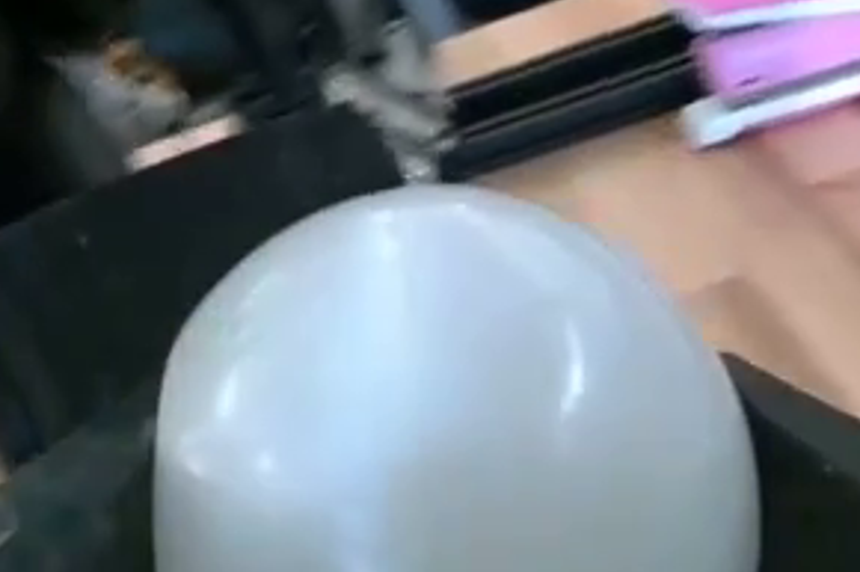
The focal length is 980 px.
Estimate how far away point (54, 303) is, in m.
0.12
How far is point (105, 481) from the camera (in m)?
0.07
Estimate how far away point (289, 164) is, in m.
0.13
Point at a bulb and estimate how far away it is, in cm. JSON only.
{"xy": [461, 496], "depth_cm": 7.1}
